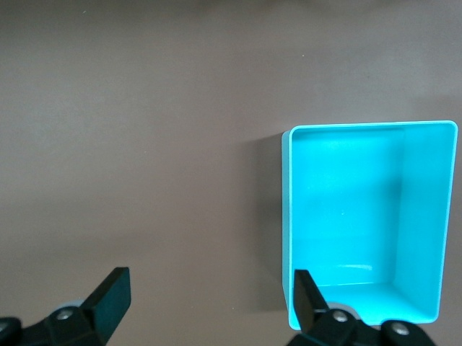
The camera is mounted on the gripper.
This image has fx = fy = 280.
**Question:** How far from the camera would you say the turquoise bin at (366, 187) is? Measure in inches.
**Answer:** 19.8 in

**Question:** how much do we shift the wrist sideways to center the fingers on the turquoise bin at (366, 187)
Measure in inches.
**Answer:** 10.1 in to the right

